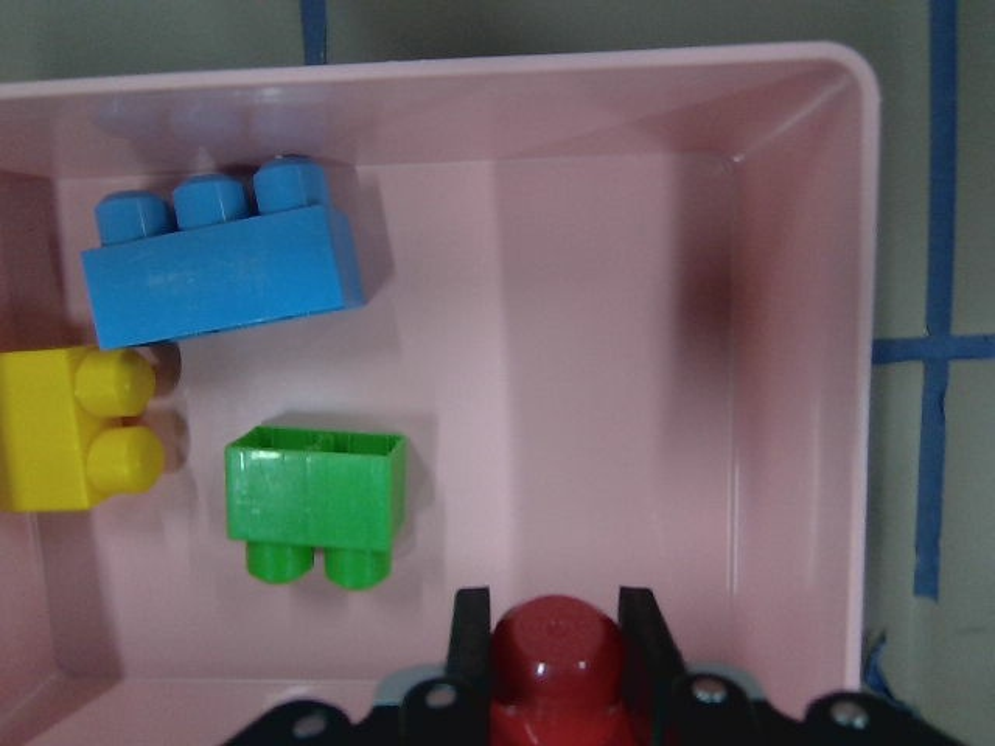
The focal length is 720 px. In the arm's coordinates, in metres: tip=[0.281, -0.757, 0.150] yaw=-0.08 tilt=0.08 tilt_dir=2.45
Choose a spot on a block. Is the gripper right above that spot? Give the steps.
Block: pixel (209, 264)
Spot straight below the gripper: (553, 633)
Offset right in the image ≈ -0.124 m
Offset up in the image ≈ 0.093 m
Image right, in the arm's axes = (cos(yaw), sin(yaw)) = (cos(-0.08), sin(-0.08)) = (0.997, -0.080)
Image up, in the arm's axes = (-sin(yaw), cos(yaw)) = (0.080, 0.997)
Move = offset right × image right + offset up × image up = -0.124 × (0.997, -0.080) + 0.093 × (0.080, 0.997) = (-0.116, 0.103) m
Goal = tip + move = (0.281, -0.757) + (-0.116, 0.103) = (0.165, -0.654) m
Length of the move = √((-0.116)² + 0.103²) = 0.155 m
Lined up (within 0.02 m)? 0.155 ≥ 0.02, so no
